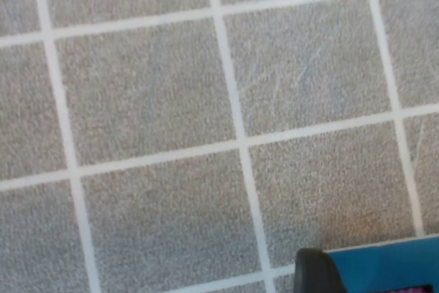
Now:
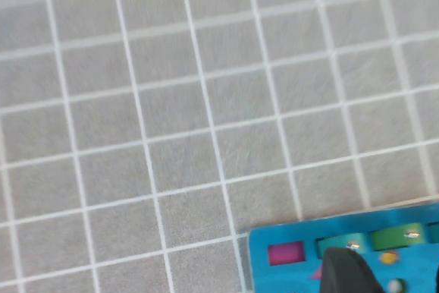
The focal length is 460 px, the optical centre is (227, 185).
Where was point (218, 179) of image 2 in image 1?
[232, 135]
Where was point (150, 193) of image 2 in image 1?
[62, 167]
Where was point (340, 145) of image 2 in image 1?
out of view
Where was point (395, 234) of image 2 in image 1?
out of view
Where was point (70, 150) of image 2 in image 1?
out of view
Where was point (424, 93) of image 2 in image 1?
out of view
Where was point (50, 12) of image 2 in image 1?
out of view
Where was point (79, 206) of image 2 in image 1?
out of view
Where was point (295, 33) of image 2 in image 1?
out of view
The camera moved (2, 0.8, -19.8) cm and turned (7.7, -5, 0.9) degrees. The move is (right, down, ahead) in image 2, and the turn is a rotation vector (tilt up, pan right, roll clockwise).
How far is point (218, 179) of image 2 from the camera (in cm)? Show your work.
In image 1: (232, 135)
Lens distortion: small
Corrected for the turn = (232, 135) rotated by (-7.7, 5, -0.9) degrees = (272, 197)
Shift in x = 272 - 218 = 54 px
Pixels from centre = 272 - 227 = 45 px
Depth = (focal length * move right - pixels from centre * move ahead) / shift = (460 * 2 - 45 * (-19.8)) / 54 = (920 - (-891)) / 54 = 1811 / 54 = 33.5 cm
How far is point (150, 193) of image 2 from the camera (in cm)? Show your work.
In image 1: (62, 167)
Lens distortion: small
Corrected for the turn = (62, 167) rotated by (-7.7, 5, -0.9) degrees = (106, 231)
Shift in x = 106 - 150 = -44 px
Pixels from centre = 106 - 227 = -121 px
Depth = (focal length * move right - pixels from centre * move ahead) / shift = (460 * 2 - (-121) * (-19.8)) / (-44) = (920 - 2395.8) / (-44) = -1475.8 / (-44) = 33.5 cm
